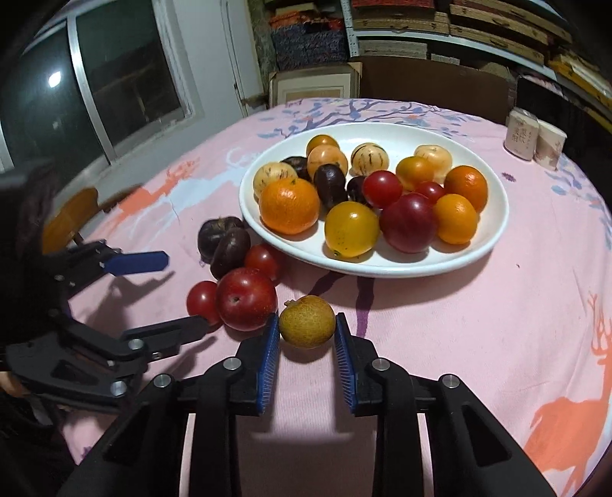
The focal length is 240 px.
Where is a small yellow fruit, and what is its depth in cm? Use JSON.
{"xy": [306, 323], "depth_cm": 11.2}
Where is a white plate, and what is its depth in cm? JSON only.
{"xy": [400, 140], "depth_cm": 26.3}
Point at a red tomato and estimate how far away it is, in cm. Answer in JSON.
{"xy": [383, 189], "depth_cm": 15.5}
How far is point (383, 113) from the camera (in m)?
0.424
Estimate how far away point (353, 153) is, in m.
0.225
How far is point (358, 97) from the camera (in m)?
1.062
